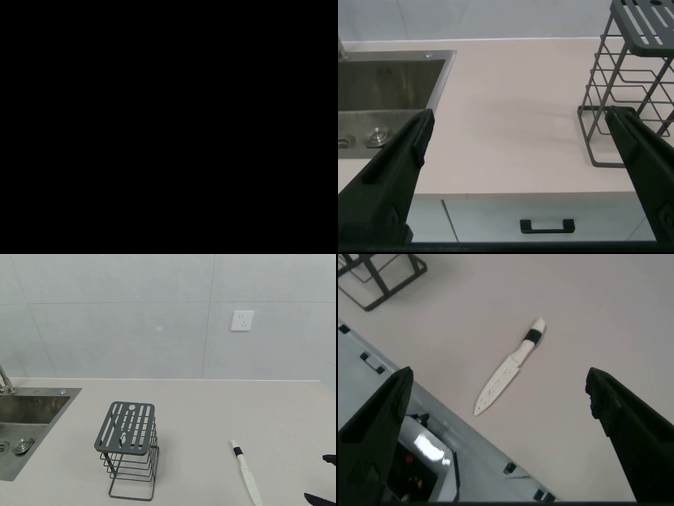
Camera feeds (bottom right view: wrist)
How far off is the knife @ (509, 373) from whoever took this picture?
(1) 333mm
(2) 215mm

(1) 333mm

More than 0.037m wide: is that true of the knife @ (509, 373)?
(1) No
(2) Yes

(1) No

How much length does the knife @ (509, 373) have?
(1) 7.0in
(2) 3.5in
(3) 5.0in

(1) 7.0in

